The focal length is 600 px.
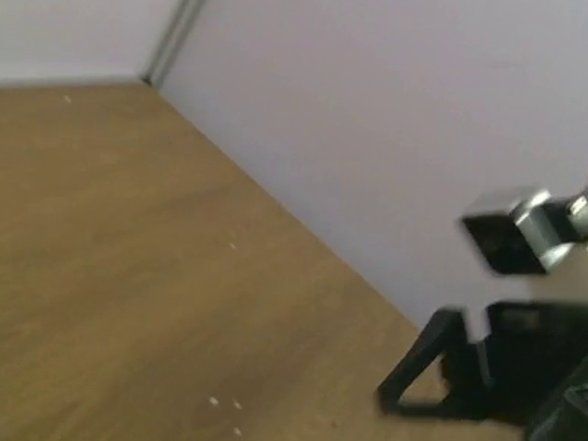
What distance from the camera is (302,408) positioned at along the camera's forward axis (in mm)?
542

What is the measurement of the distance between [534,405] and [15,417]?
31.7 cm

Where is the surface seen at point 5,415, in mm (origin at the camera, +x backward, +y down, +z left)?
(-379, 128, 189)

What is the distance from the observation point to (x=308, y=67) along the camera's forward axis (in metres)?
0.82

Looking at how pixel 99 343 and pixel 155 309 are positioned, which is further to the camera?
pixel 155 309

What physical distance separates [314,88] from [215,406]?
19.01 inches

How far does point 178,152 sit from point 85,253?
0.27 metres

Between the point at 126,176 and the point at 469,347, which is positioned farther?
the point at 126,176

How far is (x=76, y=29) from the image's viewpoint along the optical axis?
733mm

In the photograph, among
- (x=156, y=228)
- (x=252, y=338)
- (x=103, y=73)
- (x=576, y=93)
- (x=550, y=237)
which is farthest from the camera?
(x=103, y=73)

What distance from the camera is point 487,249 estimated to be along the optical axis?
1.036 feet

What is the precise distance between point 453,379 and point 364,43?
1.800ft

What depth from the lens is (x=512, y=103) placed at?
28.26 inches

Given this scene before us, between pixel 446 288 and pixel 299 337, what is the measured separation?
0.884 ft

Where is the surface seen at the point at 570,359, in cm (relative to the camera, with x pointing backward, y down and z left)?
(-29.3, 6.7, -13.3)

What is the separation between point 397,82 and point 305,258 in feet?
0.84

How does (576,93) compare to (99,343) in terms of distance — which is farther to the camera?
(576,93)

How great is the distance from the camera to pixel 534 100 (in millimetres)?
706

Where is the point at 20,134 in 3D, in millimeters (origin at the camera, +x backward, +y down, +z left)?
(-613, -91, 290)

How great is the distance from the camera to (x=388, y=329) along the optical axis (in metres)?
0.73

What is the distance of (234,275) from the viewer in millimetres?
637

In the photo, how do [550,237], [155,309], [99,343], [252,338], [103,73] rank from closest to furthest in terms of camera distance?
[550,237]
[99,343]
[155,309]
[252,338]
[103,73]

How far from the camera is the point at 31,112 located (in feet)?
2.14
